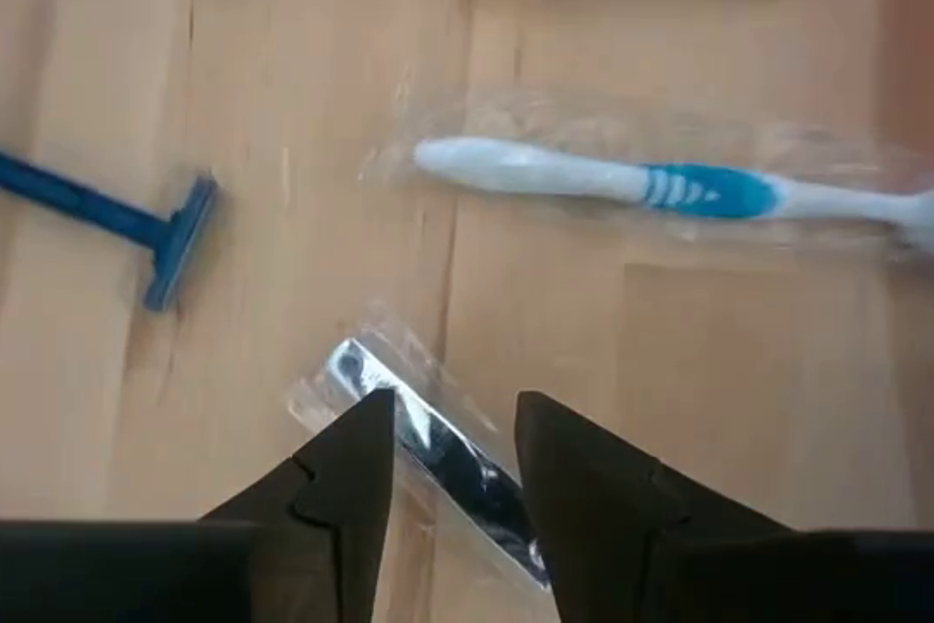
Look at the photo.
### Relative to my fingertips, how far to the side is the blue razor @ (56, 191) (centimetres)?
Left: 10.9 cm.

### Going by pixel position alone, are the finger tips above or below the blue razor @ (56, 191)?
Below.

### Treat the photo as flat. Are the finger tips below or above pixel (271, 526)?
Above.

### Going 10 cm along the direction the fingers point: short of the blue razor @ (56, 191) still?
No.

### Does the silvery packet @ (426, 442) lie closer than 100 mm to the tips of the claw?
Yes.

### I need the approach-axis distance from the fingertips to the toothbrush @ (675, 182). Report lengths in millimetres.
~55 mm.

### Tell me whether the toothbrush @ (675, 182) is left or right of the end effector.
Right.

